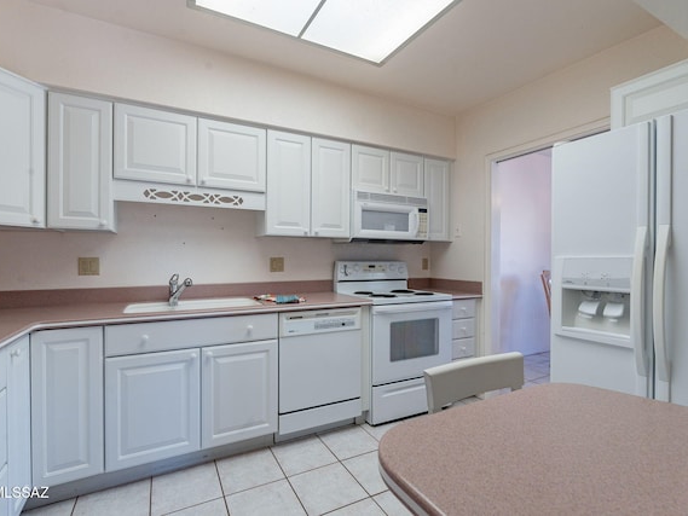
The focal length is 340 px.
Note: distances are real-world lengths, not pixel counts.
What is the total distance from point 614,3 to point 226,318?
264cm

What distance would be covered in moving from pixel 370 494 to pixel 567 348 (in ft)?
3.94

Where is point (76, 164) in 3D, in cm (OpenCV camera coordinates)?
(-146, -51, 180)

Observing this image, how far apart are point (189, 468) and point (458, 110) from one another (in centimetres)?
338

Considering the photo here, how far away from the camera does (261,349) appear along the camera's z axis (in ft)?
6.61

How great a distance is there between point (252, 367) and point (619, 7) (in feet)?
9.15

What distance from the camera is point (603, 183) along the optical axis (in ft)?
5.10

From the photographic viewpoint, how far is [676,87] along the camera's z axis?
1.58 meters

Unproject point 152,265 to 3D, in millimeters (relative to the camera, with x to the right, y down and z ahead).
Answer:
(-1277, 48, 2217)

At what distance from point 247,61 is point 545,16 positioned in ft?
5.89

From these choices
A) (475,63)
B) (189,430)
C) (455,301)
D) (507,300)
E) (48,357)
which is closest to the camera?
(48,357)

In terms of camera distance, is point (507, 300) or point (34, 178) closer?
point (34, 178)

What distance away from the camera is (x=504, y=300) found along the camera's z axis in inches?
154

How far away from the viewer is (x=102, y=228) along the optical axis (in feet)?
6.12

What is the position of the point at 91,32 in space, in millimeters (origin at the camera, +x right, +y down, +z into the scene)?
(-1421, -1270, 1852)

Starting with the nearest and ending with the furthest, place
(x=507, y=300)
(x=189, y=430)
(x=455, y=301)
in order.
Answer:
(x=189, y=430)
(x=455, y=301)
(x=507, y=300)

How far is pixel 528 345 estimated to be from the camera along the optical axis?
4.08 meters

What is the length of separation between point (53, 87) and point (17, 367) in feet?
4.73

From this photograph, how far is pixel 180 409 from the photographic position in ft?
5.91

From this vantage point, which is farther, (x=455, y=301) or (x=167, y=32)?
(x=455, y=301)

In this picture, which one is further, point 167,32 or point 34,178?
point 167,32

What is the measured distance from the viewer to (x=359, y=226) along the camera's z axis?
8.70 feet

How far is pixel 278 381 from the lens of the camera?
6.80ft
